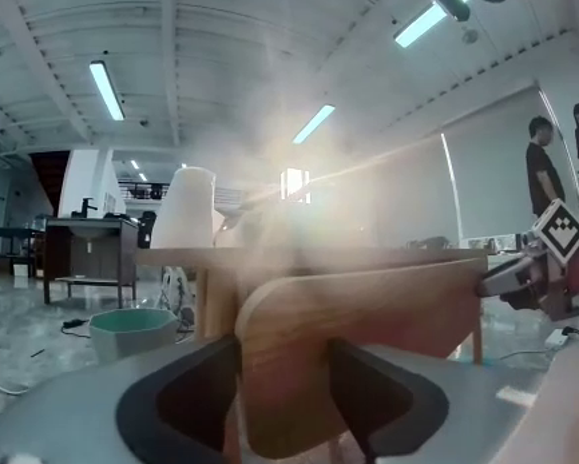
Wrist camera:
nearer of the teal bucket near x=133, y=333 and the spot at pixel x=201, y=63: teal bucket near x=133, y=333
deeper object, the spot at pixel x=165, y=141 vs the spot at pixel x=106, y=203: spot at pixel x=106, y=203
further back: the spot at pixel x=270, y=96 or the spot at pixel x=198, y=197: spot at pixel x=270, y=96
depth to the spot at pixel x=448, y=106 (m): 2.55
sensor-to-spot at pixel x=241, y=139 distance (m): 4.04
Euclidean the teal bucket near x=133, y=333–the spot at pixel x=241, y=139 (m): 4.36
